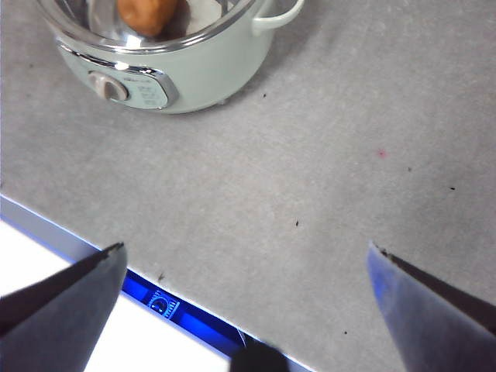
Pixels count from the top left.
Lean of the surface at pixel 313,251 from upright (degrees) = 90
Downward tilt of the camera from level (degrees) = 77
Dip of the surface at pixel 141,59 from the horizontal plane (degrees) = 80
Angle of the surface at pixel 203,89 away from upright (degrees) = 3
